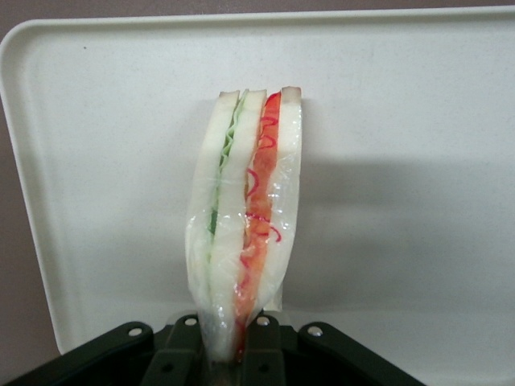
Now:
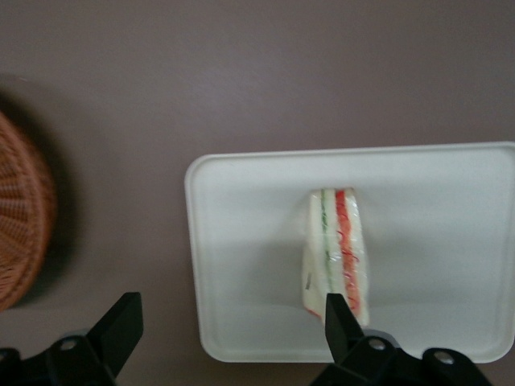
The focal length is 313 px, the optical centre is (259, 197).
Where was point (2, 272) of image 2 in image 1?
out of view
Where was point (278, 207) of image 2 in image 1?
[168, 125]
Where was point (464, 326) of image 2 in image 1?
[473, 338]
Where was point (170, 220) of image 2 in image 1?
out of view
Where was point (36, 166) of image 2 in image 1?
out of view
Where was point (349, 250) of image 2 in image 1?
[270, 197]
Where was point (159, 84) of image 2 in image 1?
out of view
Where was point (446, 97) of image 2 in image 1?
out of view
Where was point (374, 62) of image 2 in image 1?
out of view
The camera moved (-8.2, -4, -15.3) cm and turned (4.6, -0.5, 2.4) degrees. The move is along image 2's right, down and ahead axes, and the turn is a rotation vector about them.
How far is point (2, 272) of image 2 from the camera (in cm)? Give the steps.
In image 1: out of view, so can't triangulate
Depth by eye ≈ 38.8 cm
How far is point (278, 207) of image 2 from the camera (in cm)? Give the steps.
In image 1: (168, 125)
Lens distortion: small
Without the rotation = (168, 125) rotated by (-4.6, 0.5, -2.4) degrees = (170, 155)
Shift in x = 170 - 278 = -108 px
Pixels from centre = 170 - 259 = -89 px
Depth = (focal length * move right - pixels from centre * move ahead) / shift = (313 * (-8.2) - (-89) * (-15.3)) / (-108) = (-2566.6 - 1361.7) / (-108) = -3928.3 / (-108) = 36.4 cm
